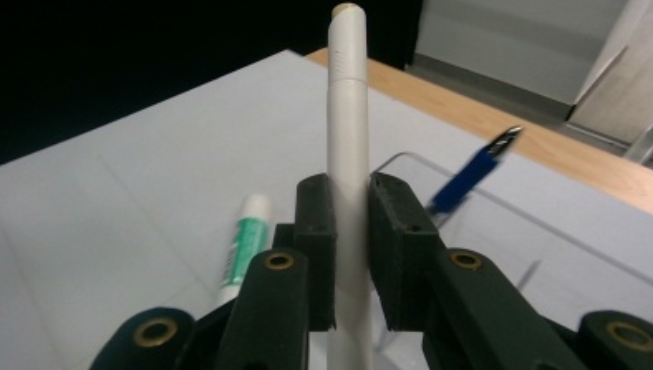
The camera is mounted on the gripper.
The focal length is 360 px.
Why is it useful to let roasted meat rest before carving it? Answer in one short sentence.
Resting helps the meat keep its juices when it is cut.
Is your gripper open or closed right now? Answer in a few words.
Closed around an object
What depth does the camera see point (572, 113) at in metres?
Approx. 1.505 metres
The blue pen at (471, 171) is less than 0.4 metres from camera, true? Reply YES or NO.
YES
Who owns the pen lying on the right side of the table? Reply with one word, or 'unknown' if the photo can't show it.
Unknown
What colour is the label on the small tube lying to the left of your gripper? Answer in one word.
Green
